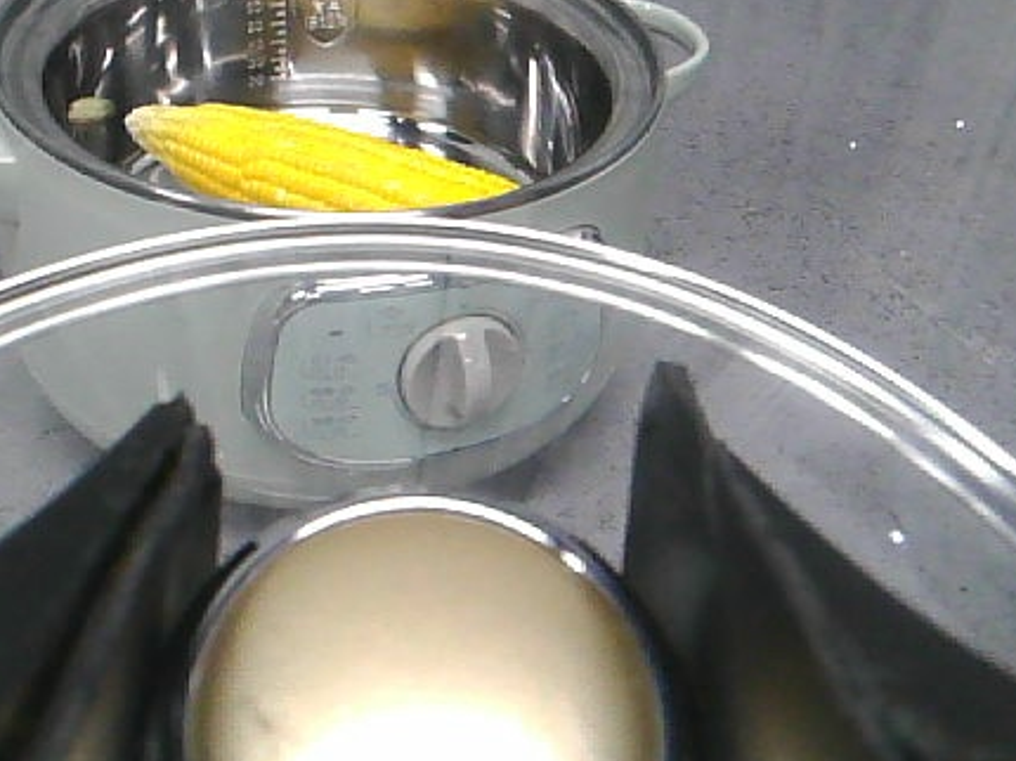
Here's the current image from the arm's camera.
After mirroring the image top-to-bottom, which would appear higher, the corn at (287, 159) or the round knob at (459, 372)?
the round knob
Rotate the picture 90 degrees clockwise: which edge, top or bottom, is the corn at (287, 159) now closer to?
top
After rotating the image 180 degrees, does the round knob at (459, 372) appear to the left of the corn at (287, 159)?
yes
